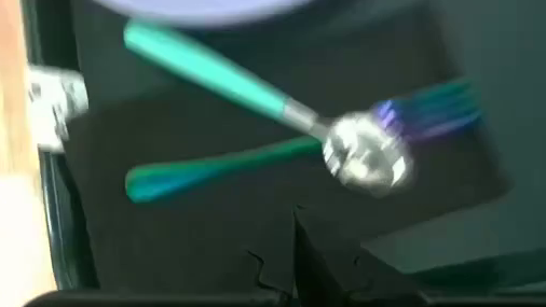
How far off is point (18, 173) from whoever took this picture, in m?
0.222 m, roughly.
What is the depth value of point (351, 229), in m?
0.195 m, roughly.
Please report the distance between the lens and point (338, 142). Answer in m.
About 0.202 m from the camera.
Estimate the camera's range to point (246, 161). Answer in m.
About 0.205 m from the camera.
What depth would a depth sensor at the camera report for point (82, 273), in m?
0.195 m from the camera.
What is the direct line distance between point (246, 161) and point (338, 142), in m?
Roughly 0.054 m in a straight line.
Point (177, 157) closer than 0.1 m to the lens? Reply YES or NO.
NO
